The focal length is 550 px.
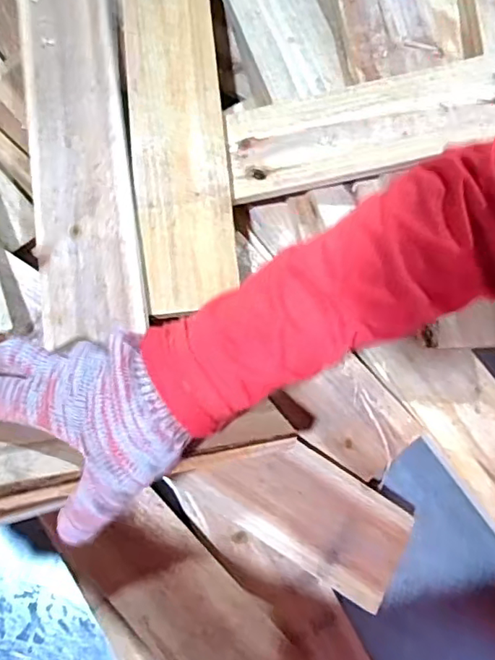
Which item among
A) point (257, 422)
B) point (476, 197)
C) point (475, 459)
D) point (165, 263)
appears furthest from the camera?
point (475, 459)

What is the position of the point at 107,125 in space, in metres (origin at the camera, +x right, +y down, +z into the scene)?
(-0.115, -0.168, 0.436)

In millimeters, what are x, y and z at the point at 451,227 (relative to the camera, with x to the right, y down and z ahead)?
(104, -54, 293)

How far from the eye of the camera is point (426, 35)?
0.488 metres

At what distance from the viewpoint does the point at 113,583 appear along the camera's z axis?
16.84 inches

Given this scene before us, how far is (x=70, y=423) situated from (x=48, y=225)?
19.7 centimetres

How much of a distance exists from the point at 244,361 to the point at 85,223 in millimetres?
200

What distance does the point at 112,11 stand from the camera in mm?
478

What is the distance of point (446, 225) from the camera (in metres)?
0.294

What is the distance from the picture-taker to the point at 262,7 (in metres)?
0.501

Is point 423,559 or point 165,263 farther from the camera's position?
point 423,559

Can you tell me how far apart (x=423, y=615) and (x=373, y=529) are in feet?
0.349

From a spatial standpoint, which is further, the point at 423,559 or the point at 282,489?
the point at 423,559

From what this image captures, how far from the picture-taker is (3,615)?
46.6 cm

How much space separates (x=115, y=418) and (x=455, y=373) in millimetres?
318

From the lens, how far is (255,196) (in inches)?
17.87

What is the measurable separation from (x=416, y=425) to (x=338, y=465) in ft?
0.243

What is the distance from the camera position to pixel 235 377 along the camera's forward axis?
303 millimetres

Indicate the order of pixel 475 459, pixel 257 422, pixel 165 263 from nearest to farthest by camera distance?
pixel 257 422
pixel 165 263
pixel 475 459

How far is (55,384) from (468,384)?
1.152 ft

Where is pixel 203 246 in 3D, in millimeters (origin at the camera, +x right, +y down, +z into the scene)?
(-36, -67, 432)

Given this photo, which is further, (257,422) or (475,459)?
(475,459)

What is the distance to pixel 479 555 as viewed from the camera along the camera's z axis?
499mm
